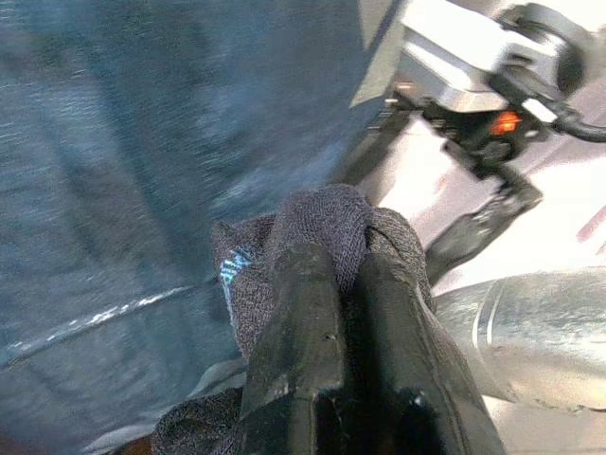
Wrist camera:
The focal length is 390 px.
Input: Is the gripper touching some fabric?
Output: Yes, its black fingers are on a dark knitted fabric.
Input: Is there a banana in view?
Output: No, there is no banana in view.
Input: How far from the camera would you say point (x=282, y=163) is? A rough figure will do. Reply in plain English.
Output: Close to 0.30 m.
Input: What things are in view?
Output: A black gripper holding dark knitted fabric, a dark blue sheet, a blurry white and black mechanical device, and a shiny silvery cylindrical object.
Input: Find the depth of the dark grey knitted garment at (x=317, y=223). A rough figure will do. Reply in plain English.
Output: About 0.10 m.
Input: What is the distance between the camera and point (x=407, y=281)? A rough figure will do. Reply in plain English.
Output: Maybe 0.08 m.
